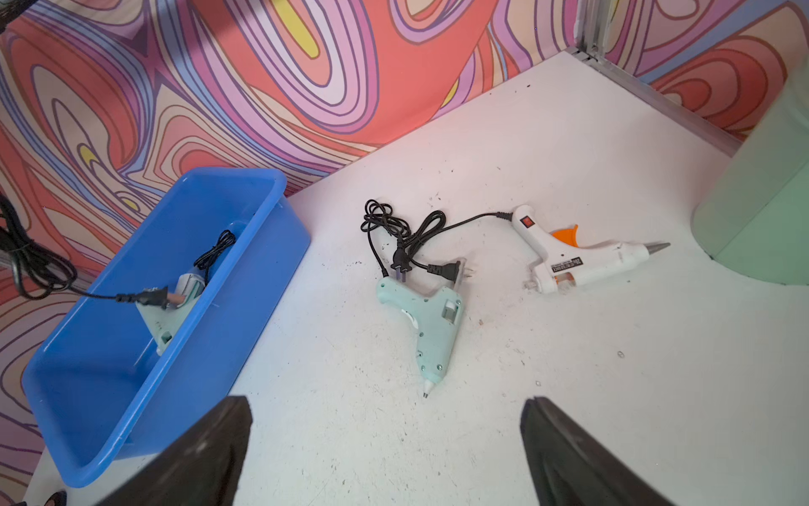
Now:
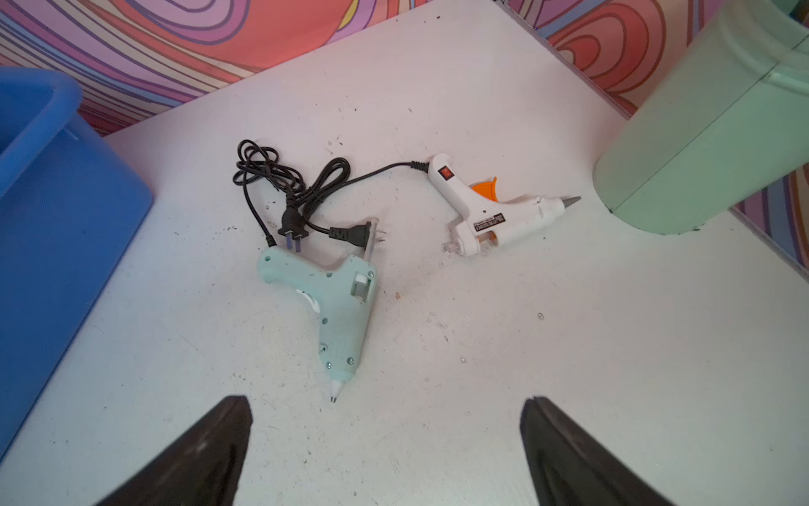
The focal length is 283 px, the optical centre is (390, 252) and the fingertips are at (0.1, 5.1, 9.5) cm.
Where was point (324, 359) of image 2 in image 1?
[419, 363]
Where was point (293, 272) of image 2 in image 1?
[400, 296]
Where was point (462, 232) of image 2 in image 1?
[540, 272]
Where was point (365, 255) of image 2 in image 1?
[455, 287]
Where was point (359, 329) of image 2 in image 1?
[447, 344]
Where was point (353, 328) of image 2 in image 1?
[442, 342]
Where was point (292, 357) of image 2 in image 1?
[396, 360]
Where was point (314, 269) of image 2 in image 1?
[415, 295]
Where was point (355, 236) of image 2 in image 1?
[447, 272]
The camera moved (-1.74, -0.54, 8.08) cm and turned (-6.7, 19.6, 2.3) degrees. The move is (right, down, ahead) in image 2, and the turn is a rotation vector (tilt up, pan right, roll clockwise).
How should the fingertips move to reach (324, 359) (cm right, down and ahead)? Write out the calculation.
In image 1: (419, 363)
Lens distortion: small, but non-square pixels can throw off triangulation
Depth by eye ~ 23.5 cm
Right of the camera ~ -5.5 cm
Down from the camera ~ 8.3 cm
From the fingertips = (right, down, depth) - fingertips = (-5.5, 8.3, 23.5) - (0.1, 5.1, 9.5) = (-5.6, 3.2, 14.0) cm
Between the fingers? no
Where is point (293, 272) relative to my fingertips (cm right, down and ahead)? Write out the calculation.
In image 1: (400, 296)
Lens distortion: small
With the camera's turn undone = (400, 296) rotated by (6.7, -19.6, -2.3) degrees = (302, 265)
Shift in x = 302 - 293 = 9 px, too small to triangulate
Depth by eye ~ 26.5 cm
Right of the camera ~ -9.1 cm
Down from the camera ~ 1.7 cm
From the fingertips = (right, down, depth) - fingertips = (-9.1, 1.7, 26.5) - (0.1, 5.1, 9.5) = (-9.2, -3.4, 17.0) cm
Between the fingers? no
